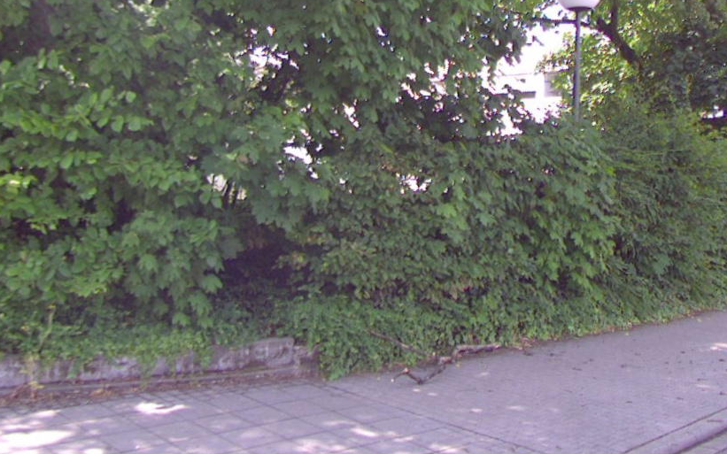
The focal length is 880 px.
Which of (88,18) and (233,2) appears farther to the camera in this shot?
(233,2)

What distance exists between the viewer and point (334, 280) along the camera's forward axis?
7.03 meters

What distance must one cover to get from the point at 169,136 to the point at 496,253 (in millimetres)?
3165

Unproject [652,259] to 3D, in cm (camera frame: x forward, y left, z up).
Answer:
(1006, -320, -34)

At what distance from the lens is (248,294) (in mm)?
7239

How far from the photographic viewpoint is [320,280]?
6.99 m

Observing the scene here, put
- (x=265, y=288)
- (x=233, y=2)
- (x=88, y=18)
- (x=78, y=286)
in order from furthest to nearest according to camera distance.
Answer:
1. (x=265, y=288)
2. (x=233, y=2)
3. (x=88, y=18)
4. (x=78, y=286)

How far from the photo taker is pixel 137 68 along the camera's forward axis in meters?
6.83

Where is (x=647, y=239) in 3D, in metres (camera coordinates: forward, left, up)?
(9.83, -3.09, -0.12)

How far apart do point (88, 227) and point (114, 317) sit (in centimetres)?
70

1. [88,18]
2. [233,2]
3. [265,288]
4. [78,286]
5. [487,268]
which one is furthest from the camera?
[487,268]

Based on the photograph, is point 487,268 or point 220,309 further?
point 487,268

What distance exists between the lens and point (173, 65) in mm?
6413

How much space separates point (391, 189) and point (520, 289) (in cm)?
227

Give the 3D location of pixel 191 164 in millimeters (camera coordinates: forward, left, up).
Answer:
(6297, 1251, 441)

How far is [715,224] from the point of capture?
11804mm

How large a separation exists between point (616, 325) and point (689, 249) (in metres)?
1.80

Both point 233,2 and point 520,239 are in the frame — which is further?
point 520,239

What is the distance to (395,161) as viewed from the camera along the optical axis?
706 centimetres

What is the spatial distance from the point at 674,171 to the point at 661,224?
60cm

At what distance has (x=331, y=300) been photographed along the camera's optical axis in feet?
22.6

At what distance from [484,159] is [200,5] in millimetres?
2683

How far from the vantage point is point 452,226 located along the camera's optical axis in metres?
7.35
